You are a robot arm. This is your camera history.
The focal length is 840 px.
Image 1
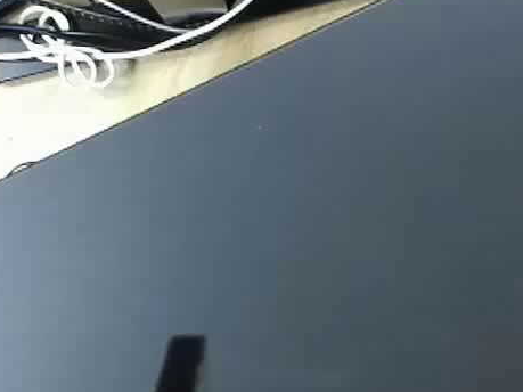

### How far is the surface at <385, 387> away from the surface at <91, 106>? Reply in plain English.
Just about 1061 mm.

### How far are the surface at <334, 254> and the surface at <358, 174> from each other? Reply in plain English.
Straight line: 43 mm.

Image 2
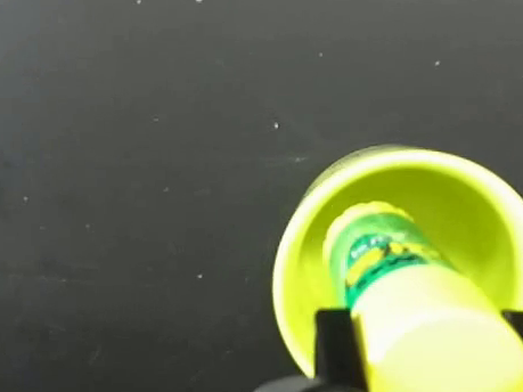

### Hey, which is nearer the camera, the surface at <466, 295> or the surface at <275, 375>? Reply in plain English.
That would be the surface at <466, 295>.

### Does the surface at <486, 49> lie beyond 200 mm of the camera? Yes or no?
Yes

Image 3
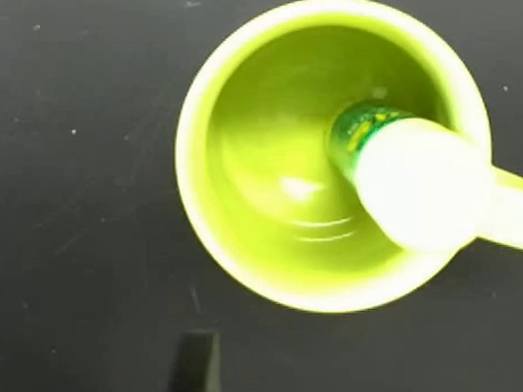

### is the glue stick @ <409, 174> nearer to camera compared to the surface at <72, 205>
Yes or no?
Yes

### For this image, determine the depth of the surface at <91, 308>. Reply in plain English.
Roughly 338 mm from the viewpoint.

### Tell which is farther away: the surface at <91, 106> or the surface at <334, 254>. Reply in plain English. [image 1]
The surface at <91, 106>.

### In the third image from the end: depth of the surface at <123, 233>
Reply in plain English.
The camera is 432 mm from the surface at <123, 233>.

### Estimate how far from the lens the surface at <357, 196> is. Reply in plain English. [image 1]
I'd say 429 mm.

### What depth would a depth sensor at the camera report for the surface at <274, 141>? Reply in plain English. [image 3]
About 319 mm.

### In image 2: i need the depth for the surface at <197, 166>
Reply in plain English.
355 mm, roughly.

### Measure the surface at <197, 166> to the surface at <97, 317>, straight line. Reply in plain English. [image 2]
Looks like 80 mm.

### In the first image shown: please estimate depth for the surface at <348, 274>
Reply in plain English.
It's roughly 430 mm from the lens.

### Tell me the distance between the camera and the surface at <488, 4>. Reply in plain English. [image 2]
Approximately 342 mm.

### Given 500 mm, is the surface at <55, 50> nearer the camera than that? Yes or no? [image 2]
Yes

